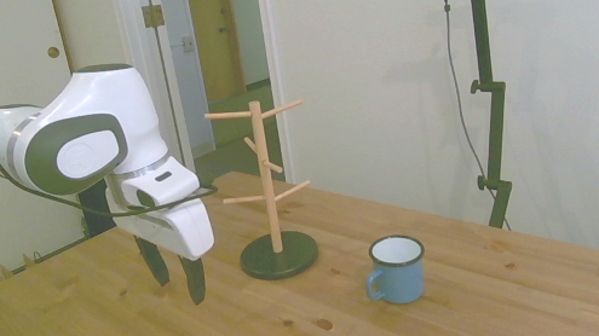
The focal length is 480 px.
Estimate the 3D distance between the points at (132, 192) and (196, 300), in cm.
18.9
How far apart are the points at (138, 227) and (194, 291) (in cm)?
12.0
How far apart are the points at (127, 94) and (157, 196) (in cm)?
12.9
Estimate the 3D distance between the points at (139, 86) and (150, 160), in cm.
9.4
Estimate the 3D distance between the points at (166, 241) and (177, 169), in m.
0.098
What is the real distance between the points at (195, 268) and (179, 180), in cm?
13.8
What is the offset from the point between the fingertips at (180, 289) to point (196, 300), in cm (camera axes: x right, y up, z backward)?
3.2, -0.2, 3.7
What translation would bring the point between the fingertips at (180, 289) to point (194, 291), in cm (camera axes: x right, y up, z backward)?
3.0, 1.3, 4.5
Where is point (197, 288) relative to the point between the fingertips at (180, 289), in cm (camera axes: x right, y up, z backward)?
3.4, 1.6, 4.1
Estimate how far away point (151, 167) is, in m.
0.612
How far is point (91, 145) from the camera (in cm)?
53.5
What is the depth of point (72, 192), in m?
0.538
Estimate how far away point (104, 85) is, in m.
0.567
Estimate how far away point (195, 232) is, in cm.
60.2
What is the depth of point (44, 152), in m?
0.507
